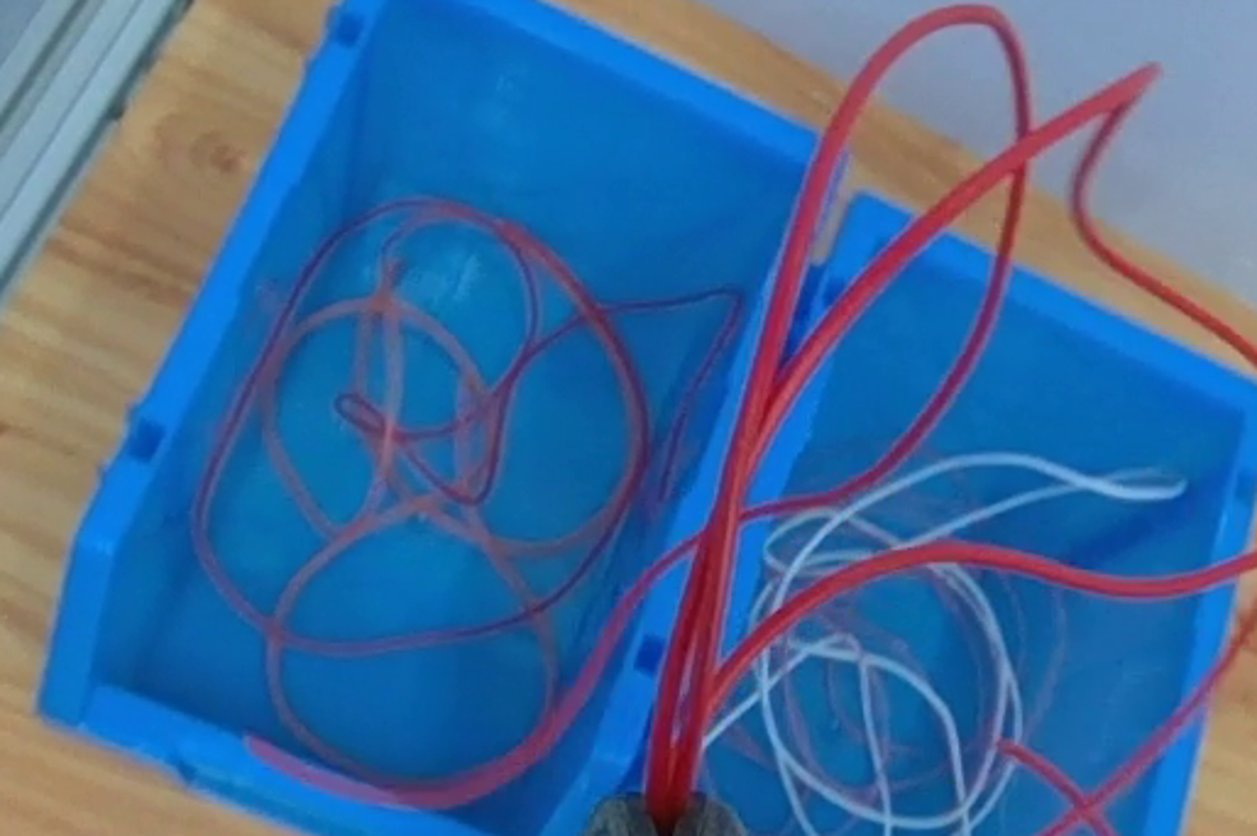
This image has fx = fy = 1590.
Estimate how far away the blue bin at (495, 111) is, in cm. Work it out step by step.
Real span ≈ 24.5 cm
Opposite edges: (275, 816), (635, 48)
Span in pixels = √((635 − 275)² + (816 − 48)²) = 848 px
Distance from the camera = focal length × real span / span in pixels = 1590 × 24.5 / 848 = 45.9 cm
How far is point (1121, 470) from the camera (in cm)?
54.5
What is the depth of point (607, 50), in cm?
46.3
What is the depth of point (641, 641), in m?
0.43
